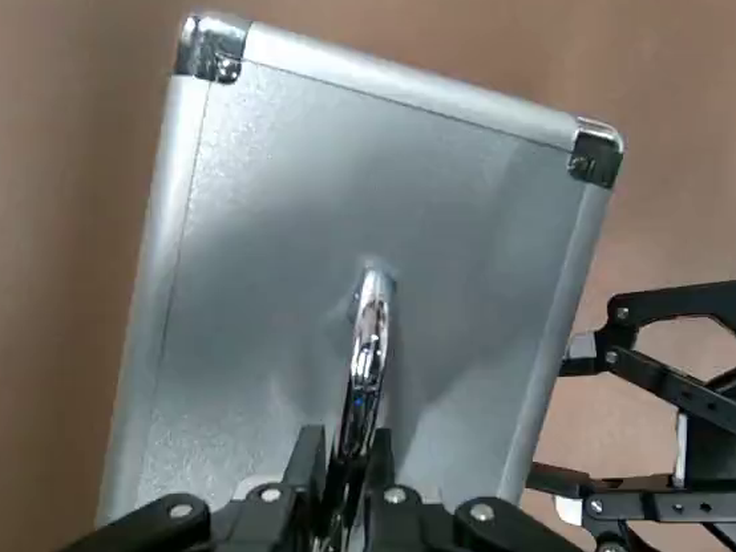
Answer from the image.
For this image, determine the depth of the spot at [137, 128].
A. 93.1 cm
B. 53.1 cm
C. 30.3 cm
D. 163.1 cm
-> C
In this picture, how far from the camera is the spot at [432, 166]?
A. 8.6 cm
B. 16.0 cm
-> B
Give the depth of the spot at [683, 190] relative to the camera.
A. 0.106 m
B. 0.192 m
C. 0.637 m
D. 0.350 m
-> D
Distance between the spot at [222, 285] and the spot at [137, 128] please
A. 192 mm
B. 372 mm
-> A
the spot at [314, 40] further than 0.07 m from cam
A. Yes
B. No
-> A
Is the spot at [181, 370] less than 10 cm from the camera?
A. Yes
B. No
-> B
